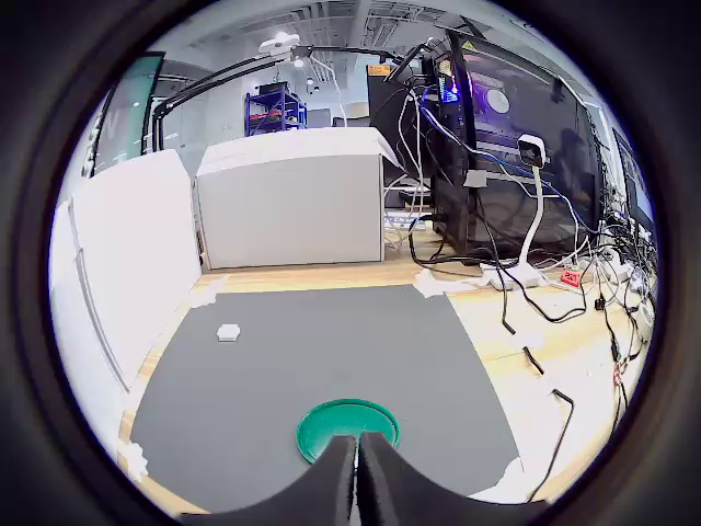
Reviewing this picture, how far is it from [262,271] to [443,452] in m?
0.445

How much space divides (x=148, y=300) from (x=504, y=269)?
559 mm

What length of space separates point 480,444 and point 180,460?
27.4cm

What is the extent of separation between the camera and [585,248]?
0.507m

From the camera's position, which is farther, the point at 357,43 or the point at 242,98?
the point at 357,43

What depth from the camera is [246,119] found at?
141.64 inches

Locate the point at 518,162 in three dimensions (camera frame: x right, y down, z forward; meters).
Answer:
(0.295, -0.195, 0.436)

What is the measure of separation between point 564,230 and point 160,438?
30.15 inches

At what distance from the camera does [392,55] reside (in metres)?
0.431

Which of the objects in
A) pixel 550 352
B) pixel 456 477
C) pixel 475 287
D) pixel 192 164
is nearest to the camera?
pixel 456 477

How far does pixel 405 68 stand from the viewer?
47.9 cm

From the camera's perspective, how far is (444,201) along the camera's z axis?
585 millimetres

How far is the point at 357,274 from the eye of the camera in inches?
20.02

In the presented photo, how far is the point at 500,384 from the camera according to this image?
10.22 inches

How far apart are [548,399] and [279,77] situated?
5.650 meters

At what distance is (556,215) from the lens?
1.562 ft

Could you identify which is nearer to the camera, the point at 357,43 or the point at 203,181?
the point at 203,181

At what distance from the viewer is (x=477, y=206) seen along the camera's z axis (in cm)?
47.6

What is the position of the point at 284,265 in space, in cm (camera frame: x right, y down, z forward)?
(-12.6, -1.1, 55.9)

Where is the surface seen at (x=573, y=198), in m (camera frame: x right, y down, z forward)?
(0.473, -0.157, 0.454)

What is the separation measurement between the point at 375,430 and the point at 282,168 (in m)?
0.415

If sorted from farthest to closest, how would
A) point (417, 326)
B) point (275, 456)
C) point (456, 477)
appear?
point (417, 326)
point (275, 456)
point (456, 477)
